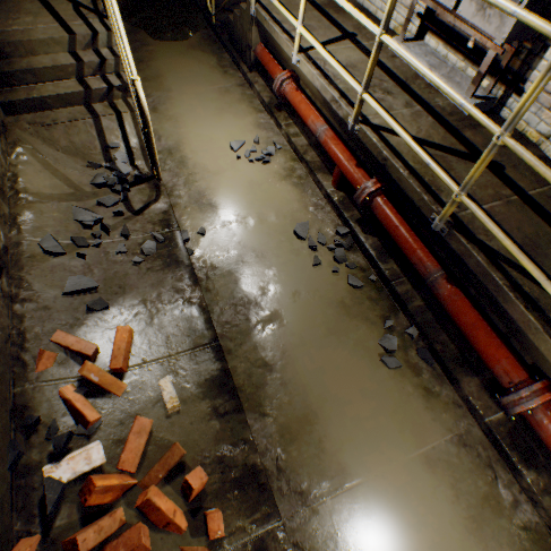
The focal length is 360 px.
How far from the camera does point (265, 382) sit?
115 inches

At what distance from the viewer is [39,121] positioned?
11.8ft

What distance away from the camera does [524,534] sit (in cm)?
260

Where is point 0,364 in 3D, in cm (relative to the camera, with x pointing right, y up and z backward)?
(-170, -55, -216)

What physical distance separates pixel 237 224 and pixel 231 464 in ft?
7.23

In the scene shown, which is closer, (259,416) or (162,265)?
(259,416)

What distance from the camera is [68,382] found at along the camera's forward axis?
2397 millimetres

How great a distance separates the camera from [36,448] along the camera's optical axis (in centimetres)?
209

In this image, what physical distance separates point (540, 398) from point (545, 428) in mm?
195

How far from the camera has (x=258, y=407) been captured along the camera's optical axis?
111 inches

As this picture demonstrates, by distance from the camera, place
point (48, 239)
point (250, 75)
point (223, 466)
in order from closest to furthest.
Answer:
1. point (223, 466)
2. point (48, 239)
3. point (250, 75)

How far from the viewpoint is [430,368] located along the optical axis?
3.14 metres

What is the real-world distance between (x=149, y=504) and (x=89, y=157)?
10.7 ft

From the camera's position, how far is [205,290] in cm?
330

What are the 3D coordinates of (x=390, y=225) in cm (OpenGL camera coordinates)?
(103, 46, -330)

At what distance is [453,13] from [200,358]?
3990 mm

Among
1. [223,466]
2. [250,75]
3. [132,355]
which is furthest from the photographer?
[250,75]

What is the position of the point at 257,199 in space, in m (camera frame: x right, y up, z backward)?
(-0.21, 0.85, -3.97)

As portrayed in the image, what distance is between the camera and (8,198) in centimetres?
302

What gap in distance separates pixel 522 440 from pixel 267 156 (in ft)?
11.6

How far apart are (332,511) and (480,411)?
133 centimetres

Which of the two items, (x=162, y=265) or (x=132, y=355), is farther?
(x=162, y=265)

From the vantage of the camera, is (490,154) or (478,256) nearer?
(490,154)
